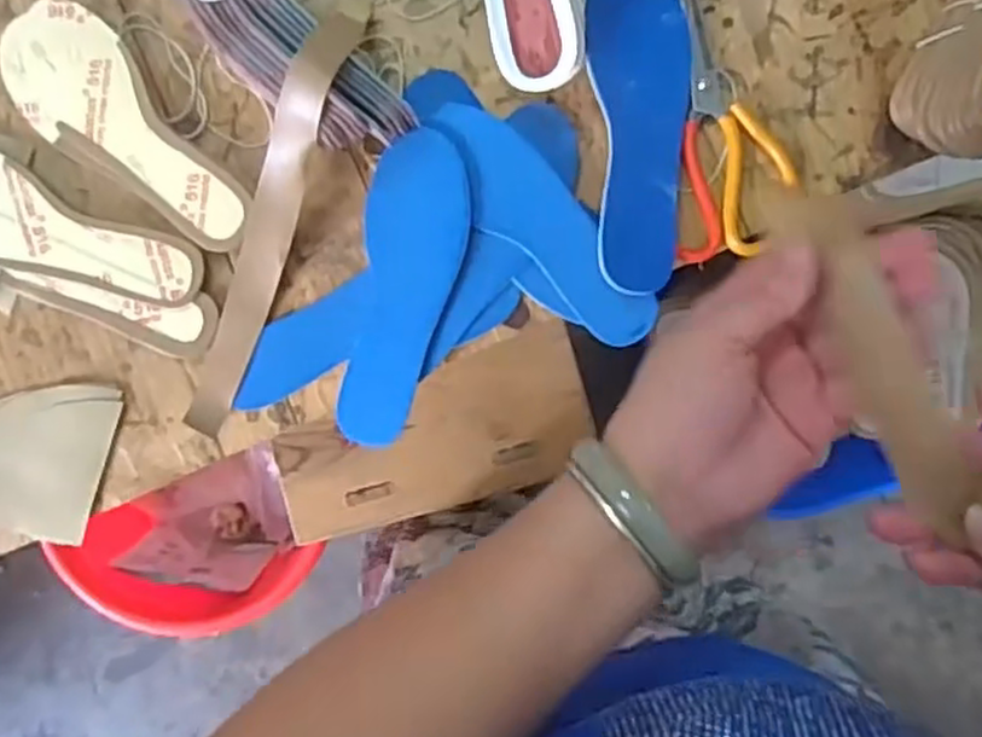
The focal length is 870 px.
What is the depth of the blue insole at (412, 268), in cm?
62.4
